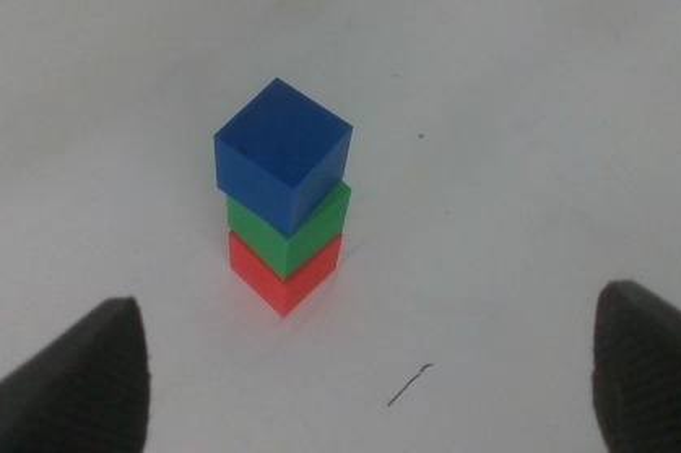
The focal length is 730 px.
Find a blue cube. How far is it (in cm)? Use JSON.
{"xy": [280, 143], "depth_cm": 35.8}
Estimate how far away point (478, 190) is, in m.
0.551
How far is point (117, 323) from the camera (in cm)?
10.5
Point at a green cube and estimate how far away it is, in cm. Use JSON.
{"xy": [283, 252], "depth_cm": 40.4}
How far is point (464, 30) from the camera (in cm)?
64.3
